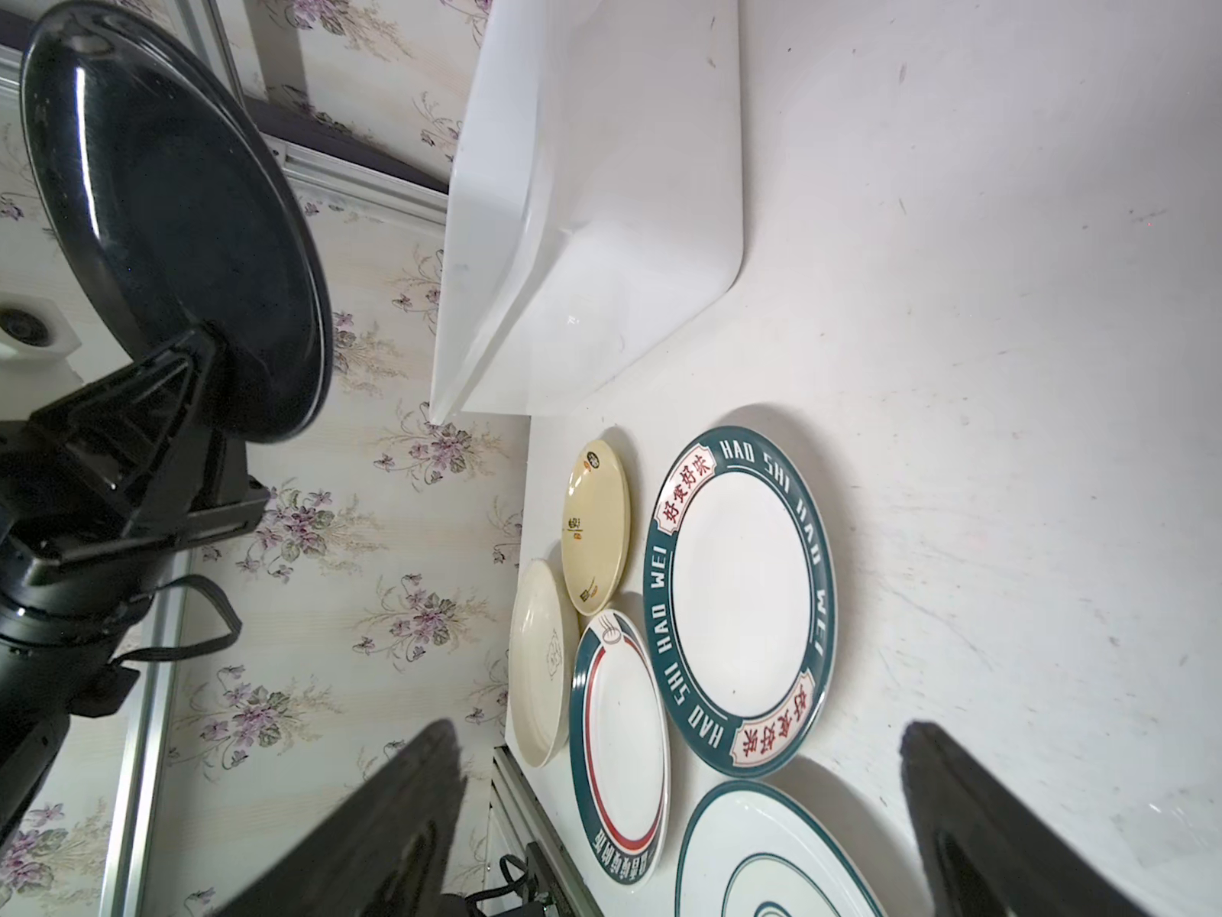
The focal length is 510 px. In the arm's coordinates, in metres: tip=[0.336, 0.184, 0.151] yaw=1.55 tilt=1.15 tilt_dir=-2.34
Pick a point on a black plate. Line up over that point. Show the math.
Black plate: at (165, 192)
Spot straight below the gripper: (1052, 674)
Offset right in the image ~ -0.191 m
Offset up in the image ~ 0.175 m
Image right, in the arm's axes = (cos(yaw), sin(yaw)) = (cos(1.55), sin(1.55)) = (0.021, 1.000)
Image up, in the arm's axes = (-sin(yaw), cos(yaw)) = (-1.000, 0.021)
Move = offset right * image right + offset up * image up = -0.191 * (0.021, 1.000) + 0.175 * (-1.000, 0.021) = (-0.179, -0.187) m
Goal = tip + move = (0.336, 0.184) + (-0.179, -0.187) = (0.157, -0.003) m
Distance to move = sqrt((-0.179)**2 + (-0.187)**2) = 0.259 m
Lined up already (within 0.02 m)? 0.259 >= 0.02, so no
